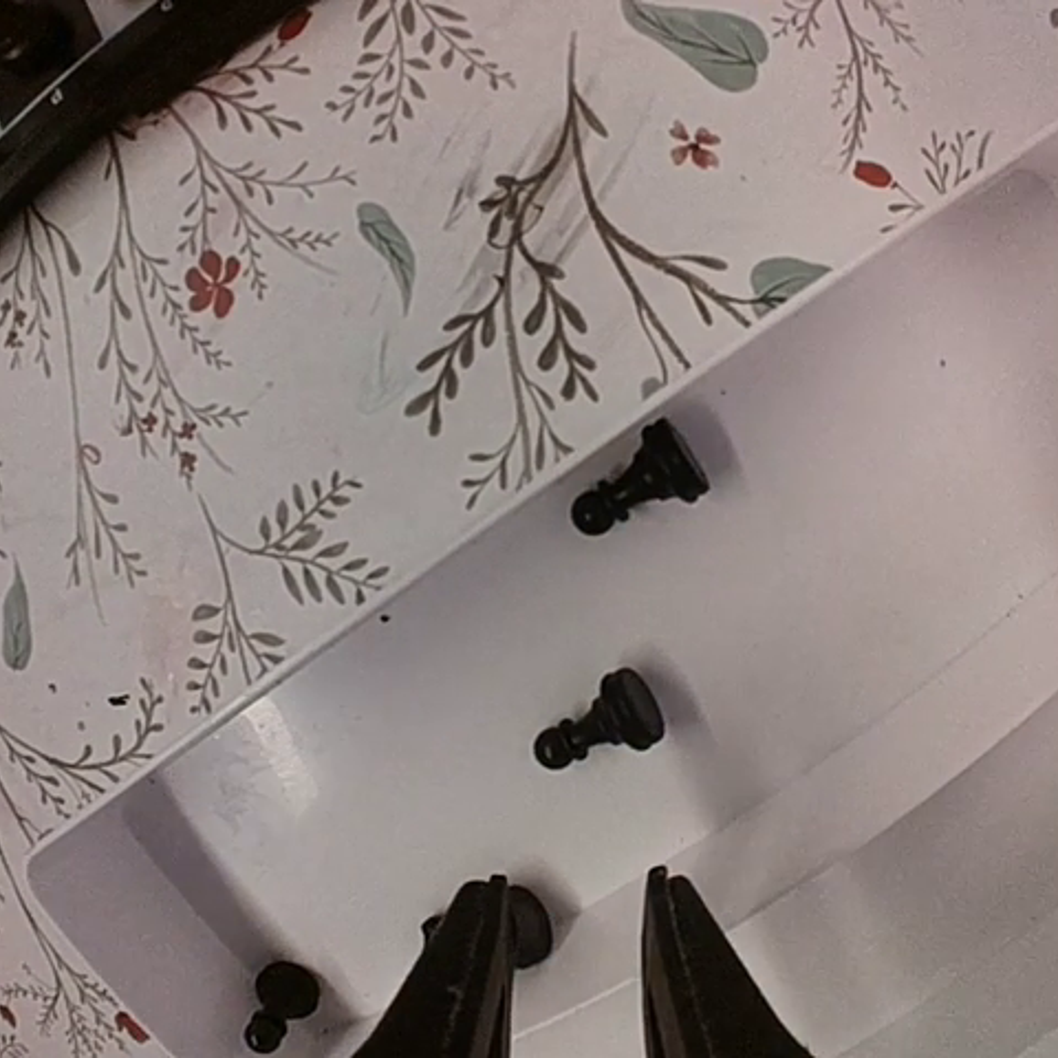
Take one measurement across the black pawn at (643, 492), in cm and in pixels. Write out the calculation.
Actual span ~ 2.3 cm
Edges: (601, 535), (689, 448)
Span in the image = sqrt((689 - 601)**2 + (535 - 448)**2) = 124 px
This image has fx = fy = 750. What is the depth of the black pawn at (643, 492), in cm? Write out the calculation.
Depth = focal length * actual span / span in the image = 750 * 2.3 / 124 = 13.9 cm
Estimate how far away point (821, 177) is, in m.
0.135
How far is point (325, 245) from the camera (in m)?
0.139
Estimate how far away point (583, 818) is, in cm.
14.4
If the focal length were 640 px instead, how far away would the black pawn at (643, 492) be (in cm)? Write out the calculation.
Depth = focal length * actual span / span in the image = 640 * 2.3 / 124 = 11.9 cm
